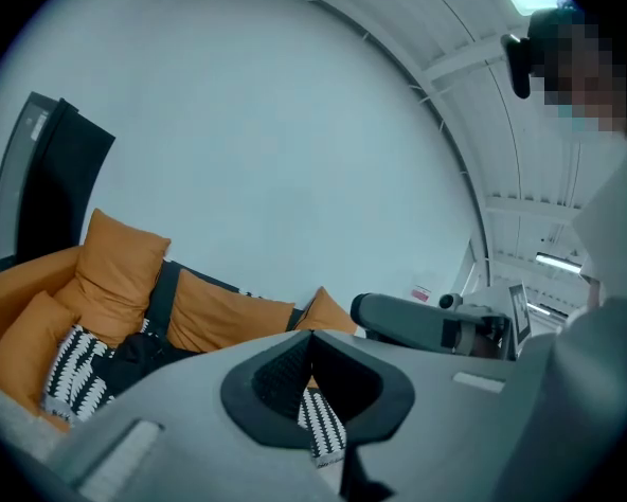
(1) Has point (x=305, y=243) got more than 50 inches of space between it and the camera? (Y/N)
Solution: N
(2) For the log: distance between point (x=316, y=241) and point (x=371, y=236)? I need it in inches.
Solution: That's roughly 16.2 inches.
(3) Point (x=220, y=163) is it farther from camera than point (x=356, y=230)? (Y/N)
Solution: N
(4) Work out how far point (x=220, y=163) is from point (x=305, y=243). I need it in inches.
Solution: About 22.8 inches.
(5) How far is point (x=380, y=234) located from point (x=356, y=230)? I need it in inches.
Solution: Best guess: 8.9 inches.
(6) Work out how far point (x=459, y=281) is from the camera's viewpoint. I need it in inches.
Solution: It's roughly 77.0 inches from the lens.
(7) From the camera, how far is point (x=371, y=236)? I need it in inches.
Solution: It's roughly 41.3 inches from the lens.
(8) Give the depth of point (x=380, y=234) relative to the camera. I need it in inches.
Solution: 42.6 inches from the camera.
